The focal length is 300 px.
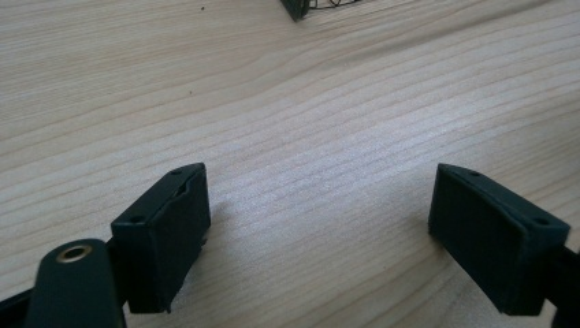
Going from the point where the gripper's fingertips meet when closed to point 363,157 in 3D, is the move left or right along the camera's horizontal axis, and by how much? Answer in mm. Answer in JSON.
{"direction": "right", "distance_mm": 19}

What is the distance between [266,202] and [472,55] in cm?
12.4

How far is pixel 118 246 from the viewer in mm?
63

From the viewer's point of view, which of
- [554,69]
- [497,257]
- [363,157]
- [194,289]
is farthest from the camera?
[554,69]

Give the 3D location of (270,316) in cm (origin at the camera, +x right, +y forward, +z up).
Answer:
(-0.6, 9.0, -4.6)

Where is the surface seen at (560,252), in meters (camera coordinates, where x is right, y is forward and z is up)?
(0.055, 0.060, -0.018)

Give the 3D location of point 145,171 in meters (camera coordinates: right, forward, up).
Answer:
(-0.056, 0.114, -0.003)

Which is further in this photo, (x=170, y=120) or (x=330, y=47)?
(x=330, y=47)

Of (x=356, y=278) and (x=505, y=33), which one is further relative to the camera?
(x=505, y=33)

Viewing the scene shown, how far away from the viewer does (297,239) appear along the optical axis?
10.1 centimetres

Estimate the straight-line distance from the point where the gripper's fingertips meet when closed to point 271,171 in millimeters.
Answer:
17

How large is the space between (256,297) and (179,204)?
0.134 ft

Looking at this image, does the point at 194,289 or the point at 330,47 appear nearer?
the point at 194,289

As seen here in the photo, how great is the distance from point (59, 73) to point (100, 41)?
1.00 inches

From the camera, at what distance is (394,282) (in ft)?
0.309

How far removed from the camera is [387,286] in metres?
0.094

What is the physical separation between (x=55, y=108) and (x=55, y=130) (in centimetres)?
1.3

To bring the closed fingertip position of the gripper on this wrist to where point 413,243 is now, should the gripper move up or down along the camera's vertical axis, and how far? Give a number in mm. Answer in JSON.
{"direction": "down", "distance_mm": 20}

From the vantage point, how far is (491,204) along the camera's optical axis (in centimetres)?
6.8

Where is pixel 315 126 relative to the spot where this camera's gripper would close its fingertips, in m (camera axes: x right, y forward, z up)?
(0.001, 0.010, 0.023)

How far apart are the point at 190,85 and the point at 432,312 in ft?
0.421

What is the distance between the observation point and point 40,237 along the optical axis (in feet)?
0.333

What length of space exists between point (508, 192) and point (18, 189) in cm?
15.9

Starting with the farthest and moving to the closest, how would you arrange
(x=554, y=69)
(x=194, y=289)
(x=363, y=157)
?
(x=554, y=69)
(x=363, y=157)
(x=194, y=289)

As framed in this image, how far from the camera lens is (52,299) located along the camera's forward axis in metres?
0.050

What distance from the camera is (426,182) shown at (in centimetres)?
11.1

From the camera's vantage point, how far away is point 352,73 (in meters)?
0.138
